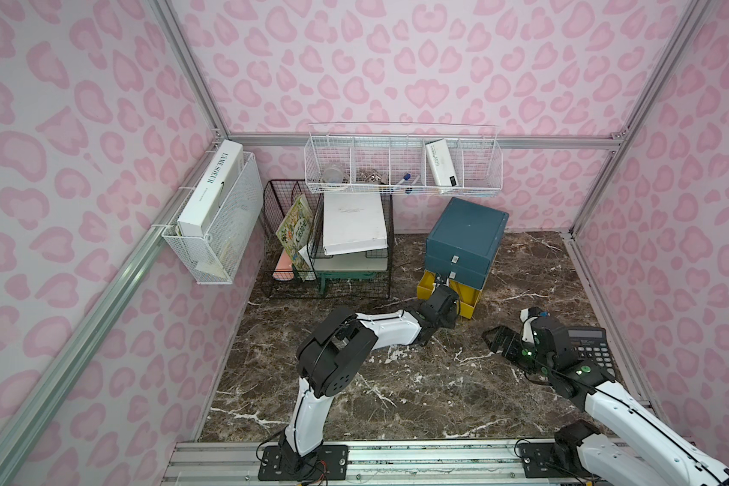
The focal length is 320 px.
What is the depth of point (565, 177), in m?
1.092
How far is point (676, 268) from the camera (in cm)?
83.0
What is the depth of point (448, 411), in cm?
82.5
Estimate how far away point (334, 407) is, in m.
0.833
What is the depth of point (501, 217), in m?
0.952
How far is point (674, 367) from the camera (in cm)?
83.5
